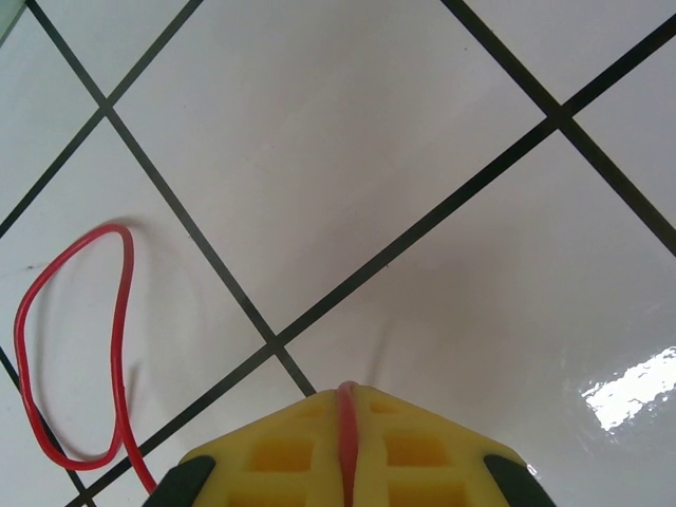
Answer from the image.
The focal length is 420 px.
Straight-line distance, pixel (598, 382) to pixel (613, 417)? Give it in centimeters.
0.9 cm
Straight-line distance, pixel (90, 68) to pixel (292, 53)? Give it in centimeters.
7.6 cm
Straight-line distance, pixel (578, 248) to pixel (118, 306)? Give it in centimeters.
14.2 cm
